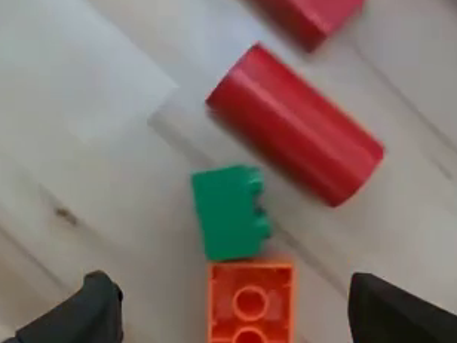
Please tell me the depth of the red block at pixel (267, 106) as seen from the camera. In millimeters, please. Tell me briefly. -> About 164 mm from the camera.
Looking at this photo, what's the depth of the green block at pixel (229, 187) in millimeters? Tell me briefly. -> About 164 mm from the camera.
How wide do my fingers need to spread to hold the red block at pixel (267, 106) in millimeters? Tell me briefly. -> Just about 28 mm.
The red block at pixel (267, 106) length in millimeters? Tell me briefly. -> Somewhere around 59 mm.
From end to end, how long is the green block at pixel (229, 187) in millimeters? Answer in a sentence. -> It measures roughly 31 mm.
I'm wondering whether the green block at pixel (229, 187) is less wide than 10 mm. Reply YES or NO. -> NO
